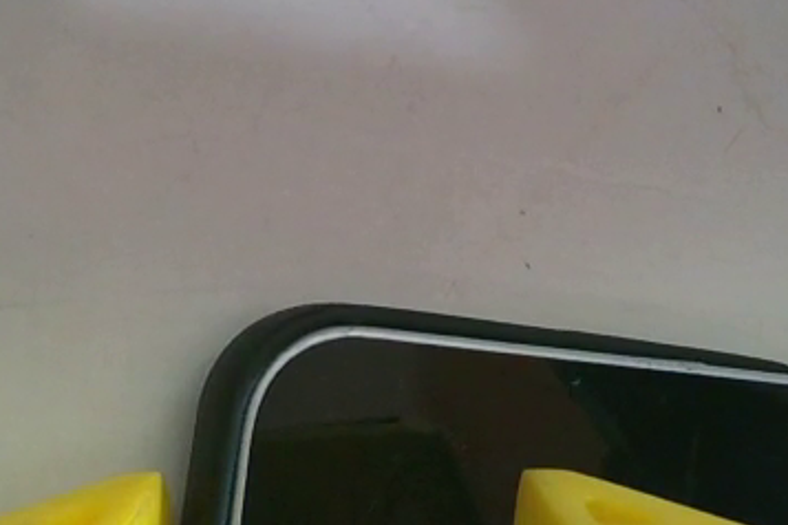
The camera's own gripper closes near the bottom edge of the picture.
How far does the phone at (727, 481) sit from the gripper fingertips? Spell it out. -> six centimetres
